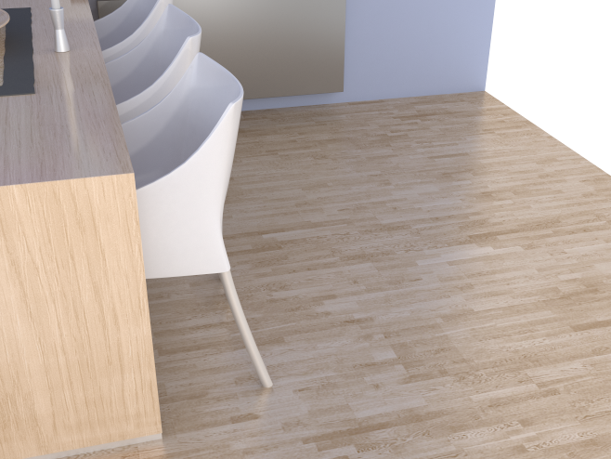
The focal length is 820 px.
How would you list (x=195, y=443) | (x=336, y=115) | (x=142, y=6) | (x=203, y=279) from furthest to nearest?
1. (x=336, y=115)
2. (x=142, y=6)
3. (x=203, y=279)
4. (x=195, y=443)

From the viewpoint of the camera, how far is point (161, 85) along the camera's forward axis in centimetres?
242

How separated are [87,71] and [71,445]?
103 centimetres

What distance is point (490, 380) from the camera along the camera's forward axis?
7.40 feet

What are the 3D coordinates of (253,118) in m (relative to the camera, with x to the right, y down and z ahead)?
(-0.26, -0.55, 4.12)

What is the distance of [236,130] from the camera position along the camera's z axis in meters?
1.98

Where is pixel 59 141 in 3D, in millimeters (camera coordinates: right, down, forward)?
(-546, -194, 1863)

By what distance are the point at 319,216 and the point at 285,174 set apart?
0.43m

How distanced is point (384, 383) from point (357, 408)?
0.44 ft

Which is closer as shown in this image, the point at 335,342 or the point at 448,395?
the point at 448,395

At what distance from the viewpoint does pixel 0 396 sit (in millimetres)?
1860

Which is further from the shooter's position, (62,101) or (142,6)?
(142,6)

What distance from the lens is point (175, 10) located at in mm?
2731

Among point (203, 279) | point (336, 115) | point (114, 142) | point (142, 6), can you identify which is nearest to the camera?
point (114, 142)

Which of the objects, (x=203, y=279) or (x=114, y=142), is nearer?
(x=114, y=142)

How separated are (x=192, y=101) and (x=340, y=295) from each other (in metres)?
0.79

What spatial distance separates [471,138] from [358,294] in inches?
59.9

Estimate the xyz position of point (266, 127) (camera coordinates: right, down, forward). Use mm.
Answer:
(-189, -487, 4001)

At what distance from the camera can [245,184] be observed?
341cm

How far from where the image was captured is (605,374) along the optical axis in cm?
228

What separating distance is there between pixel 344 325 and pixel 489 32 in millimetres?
2480

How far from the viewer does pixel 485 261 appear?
2850 millimetres

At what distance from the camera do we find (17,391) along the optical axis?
73.5 inches
